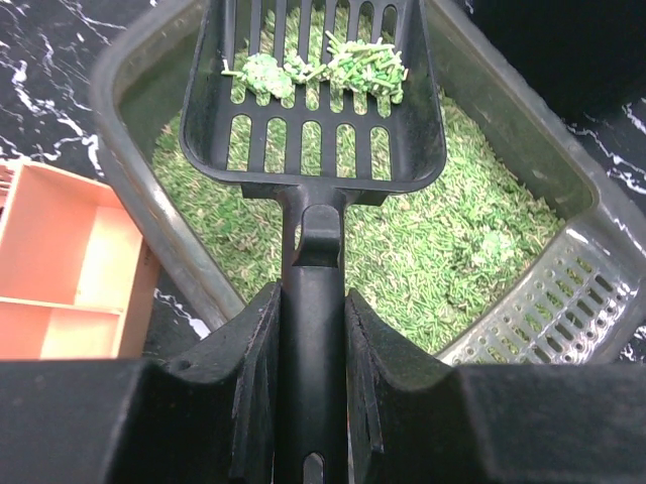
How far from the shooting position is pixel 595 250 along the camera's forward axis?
9.51 inches

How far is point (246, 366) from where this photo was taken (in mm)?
79

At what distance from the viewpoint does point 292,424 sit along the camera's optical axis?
0.108 m

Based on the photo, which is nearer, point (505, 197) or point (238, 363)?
point (238, 363)

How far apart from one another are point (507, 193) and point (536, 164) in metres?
0.031

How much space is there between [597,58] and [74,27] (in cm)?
42.5

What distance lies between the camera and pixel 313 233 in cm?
11.5

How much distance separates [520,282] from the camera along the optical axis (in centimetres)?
24.4

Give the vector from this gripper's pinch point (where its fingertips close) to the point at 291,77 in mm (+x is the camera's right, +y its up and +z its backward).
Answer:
(-9, 94, -28)

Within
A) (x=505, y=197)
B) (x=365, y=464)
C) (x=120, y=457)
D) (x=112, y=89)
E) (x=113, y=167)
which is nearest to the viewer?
(x=120, y=457)

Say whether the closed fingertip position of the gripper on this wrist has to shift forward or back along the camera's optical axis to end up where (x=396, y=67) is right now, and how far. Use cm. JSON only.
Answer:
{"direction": "forward", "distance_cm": 2.8}

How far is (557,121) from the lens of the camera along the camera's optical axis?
244 mm

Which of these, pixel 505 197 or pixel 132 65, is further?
pixel 505 197

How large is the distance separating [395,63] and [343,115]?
1.32 inches

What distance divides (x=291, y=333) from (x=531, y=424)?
0.092 meters

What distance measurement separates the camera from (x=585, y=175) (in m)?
0.240

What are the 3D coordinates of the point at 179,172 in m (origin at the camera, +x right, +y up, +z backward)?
(-0.109, 0.057, -0.315)

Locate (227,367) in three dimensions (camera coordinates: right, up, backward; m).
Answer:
(-0.016, -0.023, -0.073)

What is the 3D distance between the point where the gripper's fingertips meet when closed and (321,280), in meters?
0.027

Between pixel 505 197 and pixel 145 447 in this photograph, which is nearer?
pixel 145 447

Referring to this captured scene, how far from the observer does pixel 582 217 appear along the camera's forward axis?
0.245m

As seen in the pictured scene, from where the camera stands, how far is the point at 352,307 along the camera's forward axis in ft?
0.385

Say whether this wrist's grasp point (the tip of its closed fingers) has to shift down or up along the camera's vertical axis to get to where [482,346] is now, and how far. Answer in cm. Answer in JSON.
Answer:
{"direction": "down", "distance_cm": 4.2}

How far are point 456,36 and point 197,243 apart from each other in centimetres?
21.7

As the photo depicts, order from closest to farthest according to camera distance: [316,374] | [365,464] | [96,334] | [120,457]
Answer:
[120,457] → [365,464] → [316,374] → [96,334]

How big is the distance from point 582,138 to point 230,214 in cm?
30.4

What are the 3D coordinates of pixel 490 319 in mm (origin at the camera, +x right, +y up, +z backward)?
(106, -45, -239)
